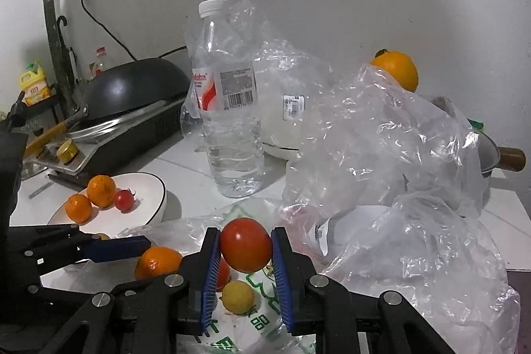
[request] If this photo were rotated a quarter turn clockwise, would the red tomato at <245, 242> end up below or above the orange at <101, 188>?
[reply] below
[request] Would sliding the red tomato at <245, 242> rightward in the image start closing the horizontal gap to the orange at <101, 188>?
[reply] no
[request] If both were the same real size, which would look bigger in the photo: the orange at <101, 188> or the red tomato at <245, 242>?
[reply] the red tomato
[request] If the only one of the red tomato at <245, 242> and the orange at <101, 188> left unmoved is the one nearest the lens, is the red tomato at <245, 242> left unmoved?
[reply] yes
